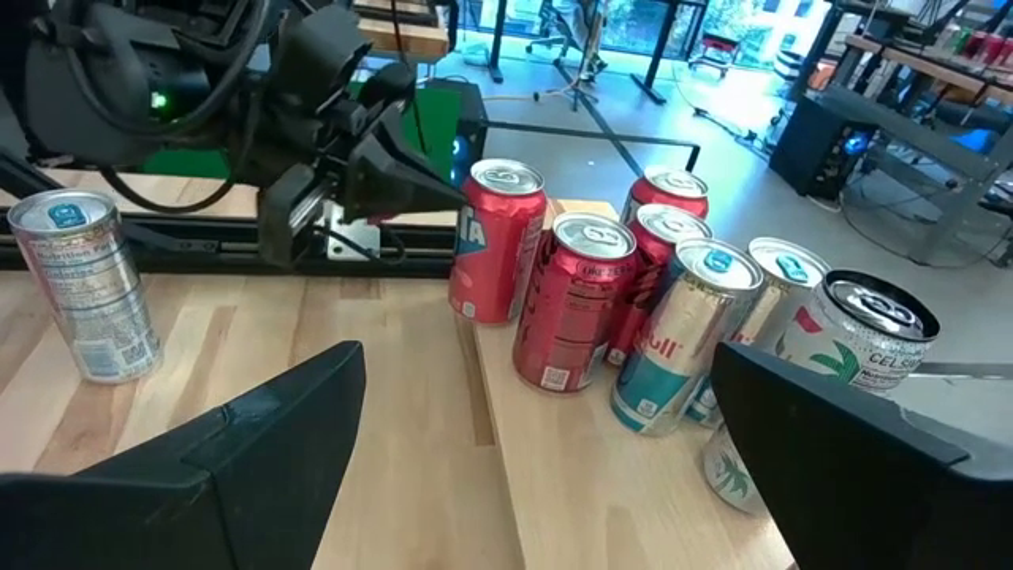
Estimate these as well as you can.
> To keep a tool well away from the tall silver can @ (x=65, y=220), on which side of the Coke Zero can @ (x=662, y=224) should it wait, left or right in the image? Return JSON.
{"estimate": "right"}
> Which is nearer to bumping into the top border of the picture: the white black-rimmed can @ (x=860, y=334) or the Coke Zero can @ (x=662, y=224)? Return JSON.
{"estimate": "the Coke Zero can"}
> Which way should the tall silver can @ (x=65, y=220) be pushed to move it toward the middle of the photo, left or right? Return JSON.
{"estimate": "right"}
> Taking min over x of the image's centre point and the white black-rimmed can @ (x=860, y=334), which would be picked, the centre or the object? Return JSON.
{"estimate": "the centre"}
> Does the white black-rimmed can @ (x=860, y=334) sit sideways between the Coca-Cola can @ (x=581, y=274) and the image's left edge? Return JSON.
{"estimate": "no"}
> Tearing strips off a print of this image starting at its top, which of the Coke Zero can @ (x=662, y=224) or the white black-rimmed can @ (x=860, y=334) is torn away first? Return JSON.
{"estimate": "the Coke Zero can"}
